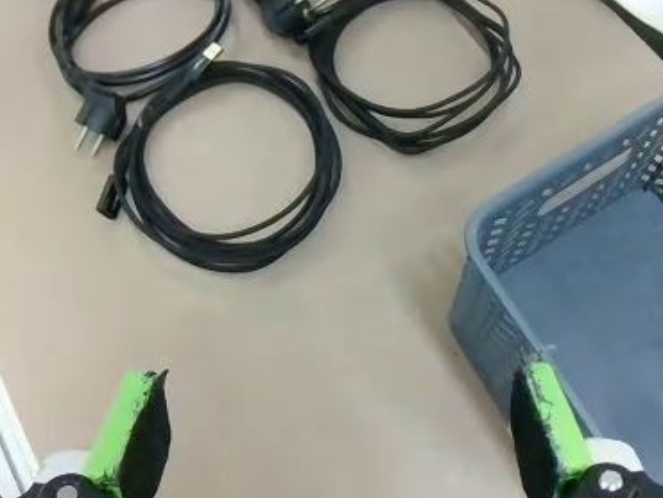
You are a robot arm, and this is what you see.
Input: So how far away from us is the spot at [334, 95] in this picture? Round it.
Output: 49 cm.
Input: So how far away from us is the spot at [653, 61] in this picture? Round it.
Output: 52 cm.
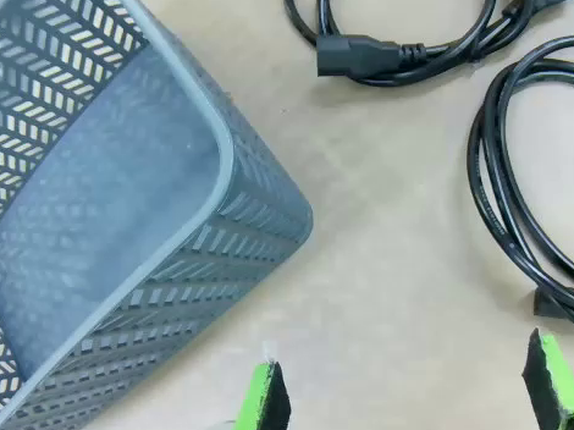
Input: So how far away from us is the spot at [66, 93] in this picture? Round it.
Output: 31 cm.
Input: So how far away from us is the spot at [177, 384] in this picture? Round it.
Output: 27 cm.
